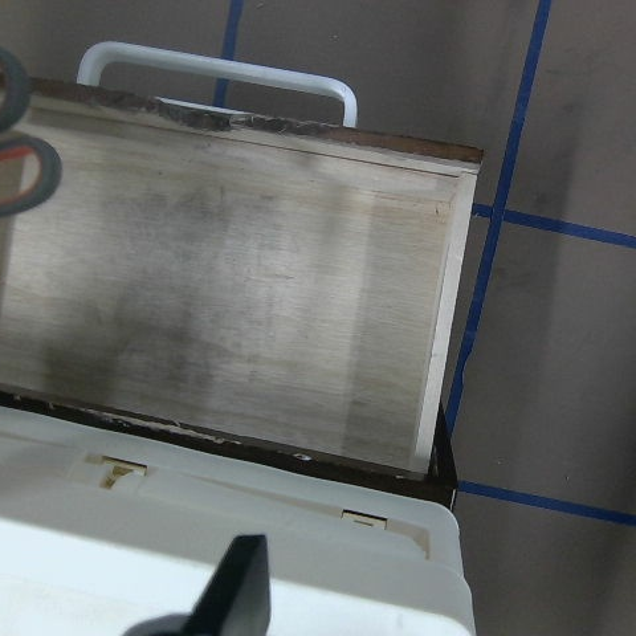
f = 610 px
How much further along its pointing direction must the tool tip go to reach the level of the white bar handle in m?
0.222
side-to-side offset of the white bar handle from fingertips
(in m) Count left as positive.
0.065
